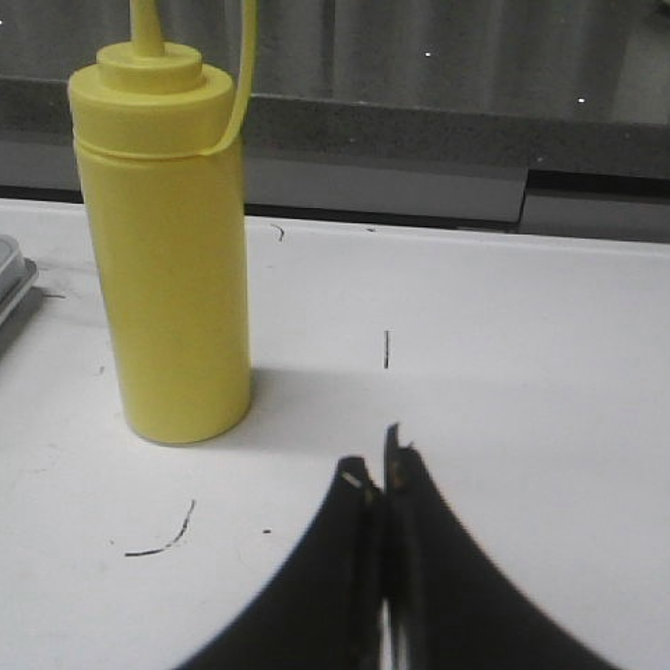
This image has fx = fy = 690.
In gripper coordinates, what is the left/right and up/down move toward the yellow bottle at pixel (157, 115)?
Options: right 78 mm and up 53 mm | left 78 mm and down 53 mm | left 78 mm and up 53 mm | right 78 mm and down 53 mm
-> left 78 mm and up 53 mm
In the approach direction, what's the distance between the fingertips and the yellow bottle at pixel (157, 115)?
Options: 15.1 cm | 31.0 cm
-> 15.1 cm
